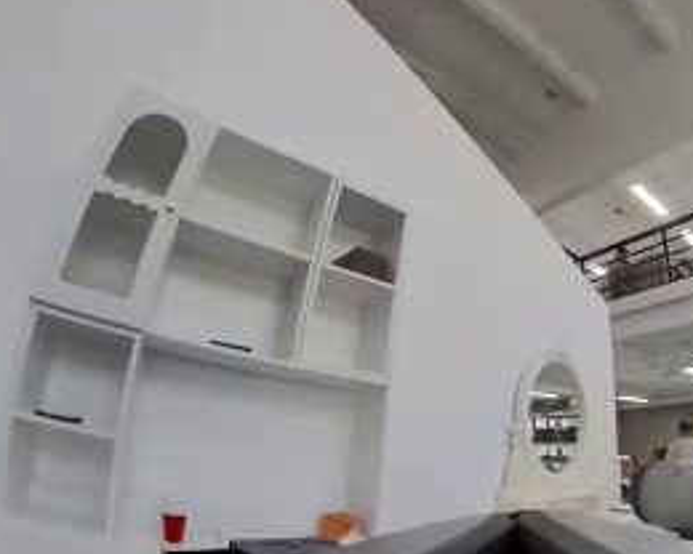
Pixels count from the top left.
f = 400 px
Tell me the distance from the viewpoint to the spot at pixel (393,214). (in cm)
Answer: Looks like 136.5cm.
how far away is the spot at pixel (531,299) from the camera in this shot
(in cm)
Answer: The spot at pixel (531,299) sits about 181.6cm away.
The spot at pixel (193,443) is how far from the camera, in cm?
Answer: It's roughly 110.5cm from the lens.
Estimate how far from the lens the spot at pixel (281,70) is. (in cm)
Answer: Roughly 158.9cm.
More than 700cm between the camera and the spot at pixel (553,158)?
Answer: no
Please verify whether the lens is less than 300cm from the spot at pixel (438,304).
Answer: yes
